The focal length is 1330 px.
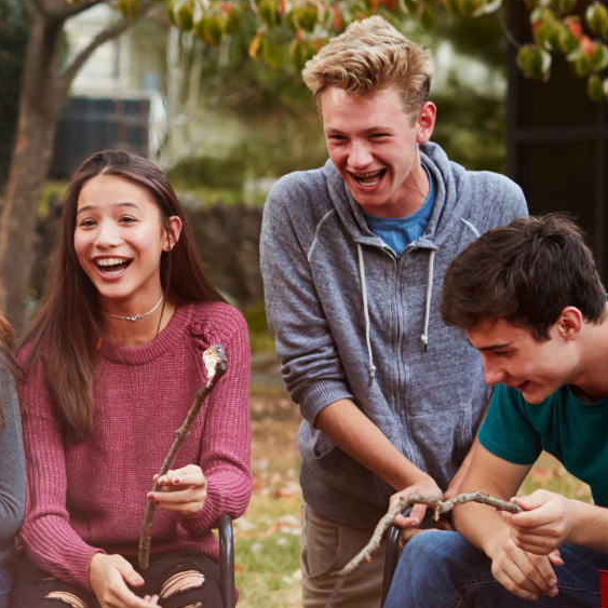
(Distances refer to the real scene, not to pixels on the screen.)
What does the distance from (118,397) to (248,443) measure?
331 millimetres

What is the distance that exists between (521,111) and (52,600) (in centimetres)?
951

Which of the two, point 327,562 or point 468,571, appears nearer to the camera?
point 468,571

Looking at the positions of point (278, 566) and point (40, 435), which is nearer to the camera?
point (40, 435)

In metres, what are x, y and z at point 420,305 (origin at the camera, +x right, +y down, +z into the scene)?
(0.28, 0.00, 3.23)

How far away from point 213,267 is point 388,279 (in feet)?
41.4

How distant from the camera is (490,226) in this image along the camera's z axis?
3341 mm

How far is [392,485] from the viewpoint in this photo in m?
3.09

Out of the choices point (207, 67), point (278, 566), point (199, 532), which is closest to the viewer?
point (199, 532)

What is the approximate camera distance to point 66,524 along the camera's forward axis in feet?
9.81

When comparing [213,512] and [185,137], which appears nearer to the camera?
[213,512]

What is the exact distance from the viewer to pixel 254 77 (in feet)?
59.2

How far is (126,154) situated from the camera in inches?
125

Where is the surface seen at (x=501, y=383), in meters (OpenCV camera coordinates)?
(0.42, 0.17, 2.85)

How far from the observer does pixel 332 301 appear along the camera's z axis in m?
3.22

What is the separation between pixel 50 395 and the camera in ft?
10.3

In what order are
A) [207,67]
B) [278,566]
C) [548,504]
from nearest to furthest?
[548,504], [278,566], [207,67]

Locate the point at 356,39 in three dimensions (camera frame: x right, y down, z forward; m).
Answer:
(0.12, -0.60, 3.05)

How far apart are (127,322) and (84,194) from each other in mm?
323

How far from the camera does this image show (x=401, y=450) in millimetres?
3167

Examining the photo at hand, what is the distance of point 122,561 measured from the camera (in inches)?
112

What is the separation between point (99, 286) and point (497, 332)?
3.29 feet

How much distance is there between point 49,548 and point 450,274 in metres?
1.09
